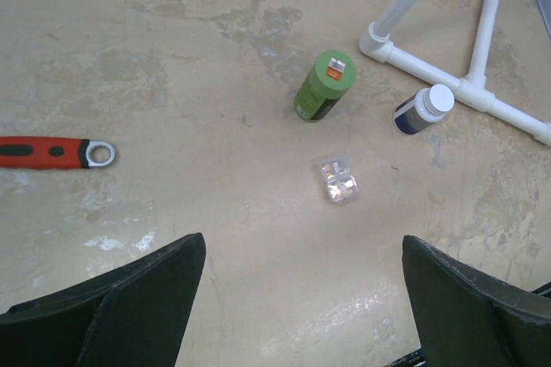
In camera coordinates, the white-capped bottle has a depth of 449 millimeters.
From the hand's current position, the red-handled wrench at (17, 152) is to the left.
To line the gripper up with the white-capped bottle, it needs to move 147 millimeters to the right.
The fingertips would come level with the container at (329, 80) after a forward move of 252 millimeters.
